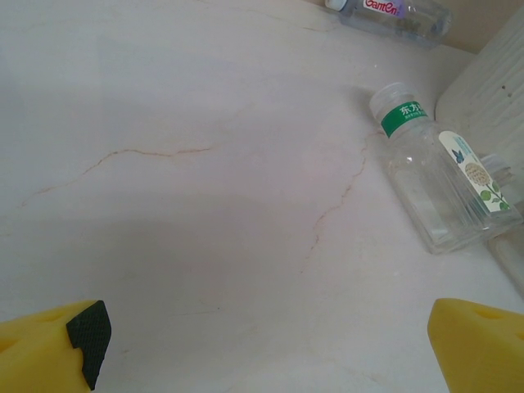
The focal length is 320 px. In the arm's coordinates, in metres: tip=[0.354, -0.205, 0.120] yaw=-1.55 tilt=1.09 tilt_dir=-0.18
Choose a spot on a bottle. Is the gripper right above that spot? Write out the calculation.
Bottle: at (455, 205)
Spot straight below the gripper: (200, 362)
Offset right in the picture ≈ 0.184 m
Offset up in the picture ≈ 0.115 m
Picture right, in the arm's axes = (cos(yaw), sin(yaw)) = (cos(-1.55), sin(-1.55)) = (0.021, -1.000)
Picture up, in the arm's axes = (-sin(yaw), cos(yaw)) = (1.000, 0.021)
Move = offset right × picture right + offset up × picture up = 0.184 × (0.021, -1.000) + 0.115 × (1.000, 0.021) = (0.119, -0.182) m
Goal = tip + move = (0.354, -0.205) + (0.119, -0.182) = (0.473, -0.387) m
Length of the move = √(0.119² + (-0.182)²) = 0.217 m
Lined up (within 0.02 m)? 0.217 ≥ 0.02, so no
